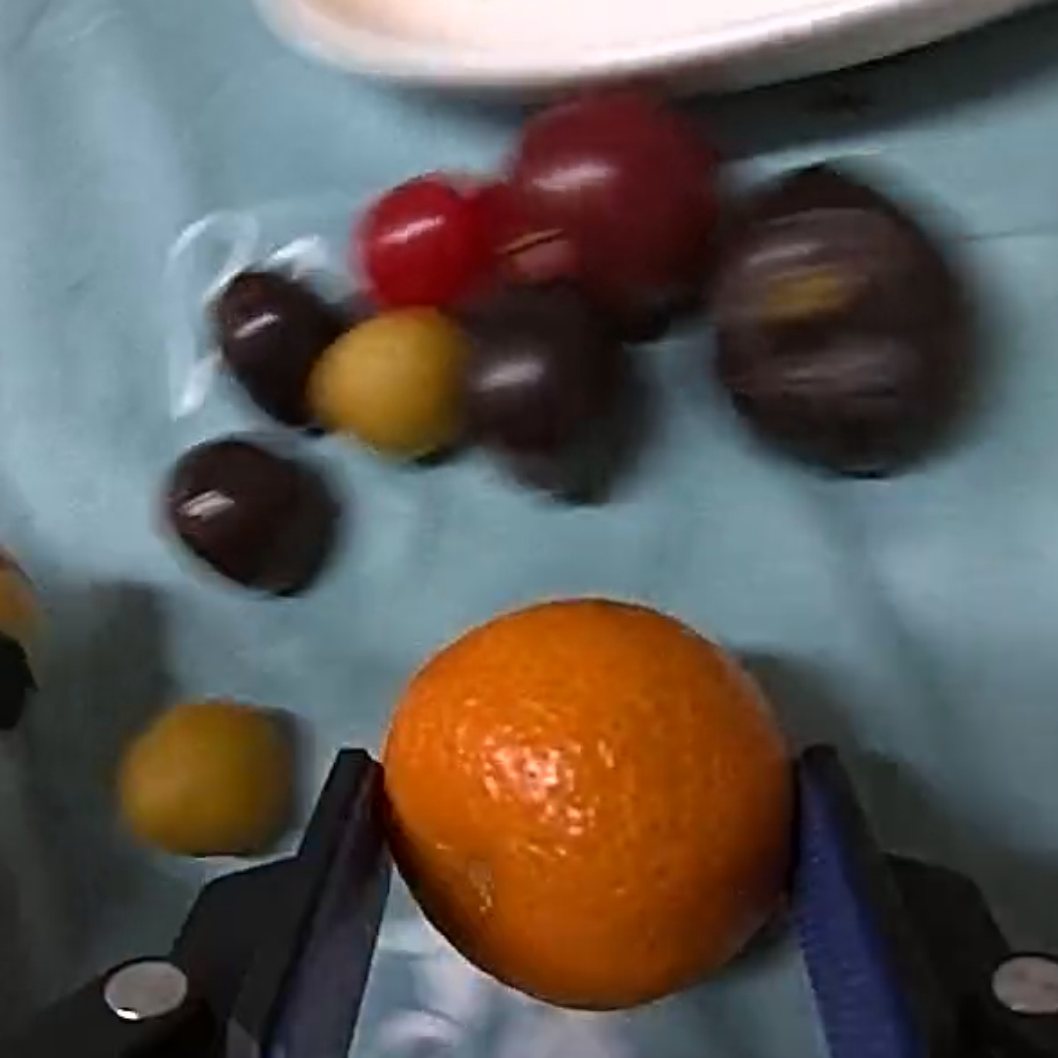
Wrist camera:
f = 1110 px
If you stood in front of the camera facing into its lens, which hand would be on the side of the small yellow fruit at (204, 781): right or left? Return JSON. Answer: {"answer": "right"}
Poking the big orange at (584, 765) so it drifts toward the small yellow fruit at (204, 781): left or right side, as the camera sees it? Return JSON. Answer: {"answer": "right"}
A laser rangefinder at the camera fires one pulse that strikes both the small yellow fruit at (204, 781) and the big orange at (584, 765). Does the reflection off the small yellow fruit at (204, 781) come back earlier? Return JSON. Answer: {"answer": "no"}
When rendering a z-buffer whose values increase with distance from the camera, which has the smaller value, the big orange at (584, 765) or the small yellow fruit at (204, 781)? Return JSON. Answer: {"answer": "the big orange"}
